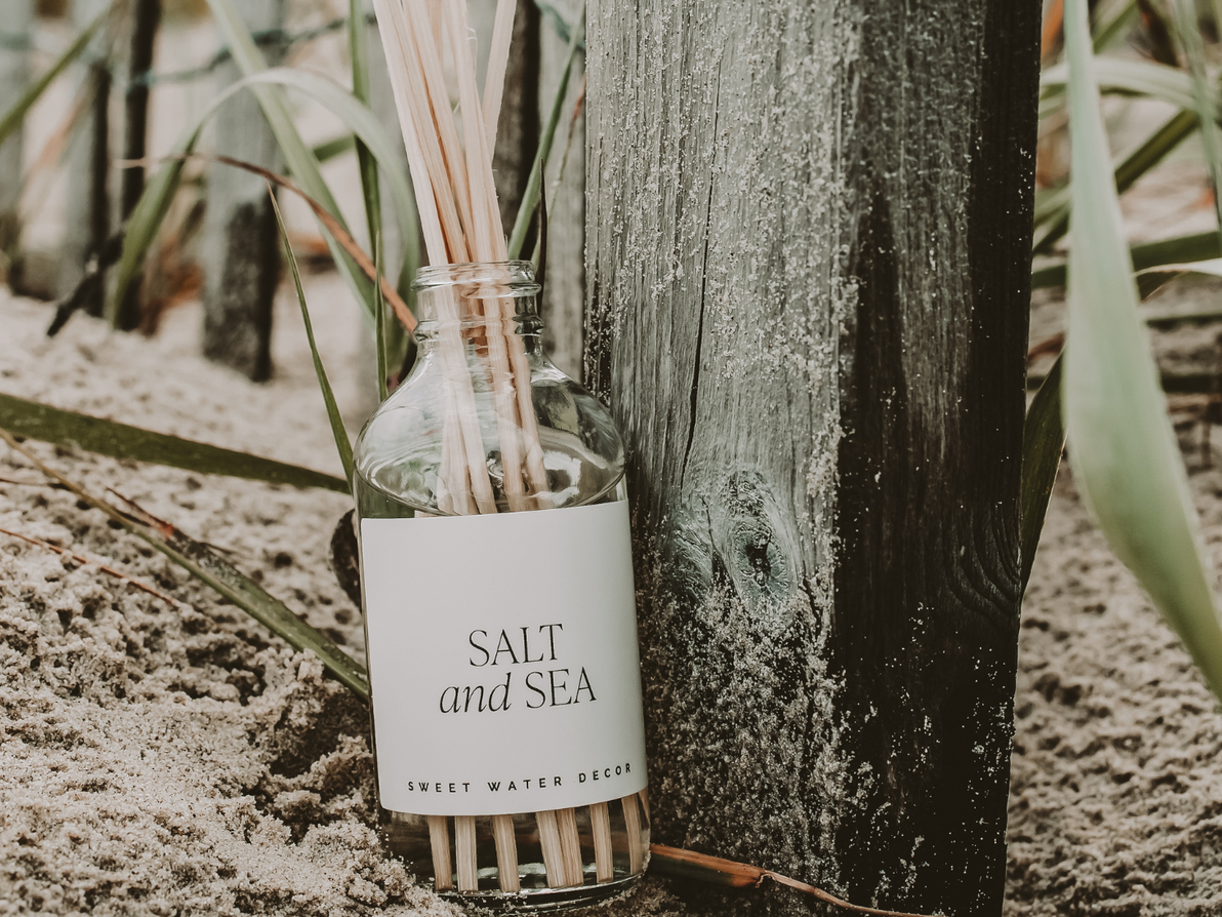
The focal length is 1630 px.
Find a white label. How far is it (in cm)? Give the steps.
Location: (503, 660)
Endpoints: (492, 517), (516, 813)
Apparent size = √((516 − 492)² + (813 − 517)²) = 297 px
Physical size ≈ 4.9 cm
Depth = focal length × physical size ÷ apparent size = 1630 × 4.9 ÷ 297 = 26.9 cm
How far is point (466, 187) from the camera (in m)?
0.29
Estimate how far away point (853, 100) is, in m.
0.26
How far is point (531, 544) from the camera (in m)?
0.27
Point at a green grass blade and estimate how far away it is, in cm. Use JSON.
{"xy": [239, 48], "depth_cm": 36.2}
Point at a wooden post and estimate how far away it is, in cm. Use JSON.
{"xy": [824, 167], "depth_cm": 26.7}
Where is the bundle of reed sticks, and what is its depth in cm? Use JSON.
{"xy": [443, 68], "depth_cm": 28.7}
